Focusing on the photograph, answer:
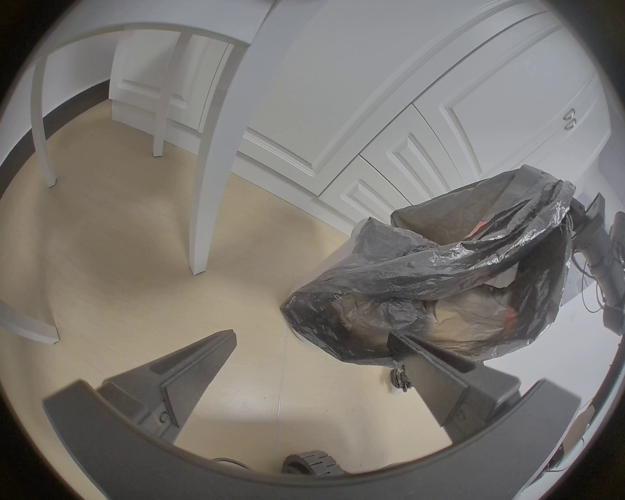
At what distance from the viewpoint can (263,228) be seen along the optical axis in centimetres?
44.3

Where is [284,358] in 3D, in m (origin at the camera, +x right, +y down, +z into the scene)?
(-0.059, 0.225, 0.315)

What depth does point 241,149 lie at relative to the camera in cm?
39.5

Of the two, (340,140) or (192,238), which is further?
(340,140)

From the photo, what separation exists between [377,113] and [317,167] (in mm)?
205

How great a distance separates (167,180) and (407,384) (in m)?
0.865

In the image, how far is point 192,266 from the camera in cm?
27.0

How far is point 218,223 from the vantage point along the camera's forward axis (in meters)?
0.370

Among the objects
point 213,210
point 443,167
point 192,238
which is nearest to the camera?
point 213,210

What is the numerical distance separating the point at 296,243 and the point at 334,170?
0.763 feet

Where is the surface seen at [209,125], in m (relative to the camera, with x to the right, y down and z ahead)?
(-0.077, -0.094, 0.095)

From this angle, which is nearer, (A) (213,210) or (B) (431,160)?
(A) (213,210)

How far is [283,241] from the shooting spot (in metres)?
0.461

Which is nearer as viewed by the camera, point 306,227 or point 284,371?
point 284,371

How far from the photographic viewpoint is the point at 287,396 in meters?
0.275

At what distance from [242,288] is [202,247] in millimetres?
140

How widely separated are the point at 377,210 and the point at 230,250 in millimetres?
466

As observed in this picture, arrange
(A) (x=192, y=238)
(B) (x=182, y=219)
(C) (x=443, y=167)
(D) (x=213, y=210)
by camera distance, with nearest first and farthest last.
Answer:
1. (D) (x=213, y=210)
2. (A) (x=192, y=238)
3. (B) (x=182, y=219)
4. (C) (x=443, y=167)

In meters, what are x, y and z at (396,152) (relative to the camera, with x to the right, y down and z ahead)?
(0.221, -0.257, 0.375)

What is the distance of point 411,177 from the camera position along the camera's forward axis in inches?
16.74

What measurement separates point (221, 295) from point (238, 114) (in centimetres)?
31.0

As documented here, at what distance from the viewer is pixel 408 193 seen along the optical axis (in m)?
0.470

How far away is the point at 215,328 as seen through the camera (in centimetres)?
27.0
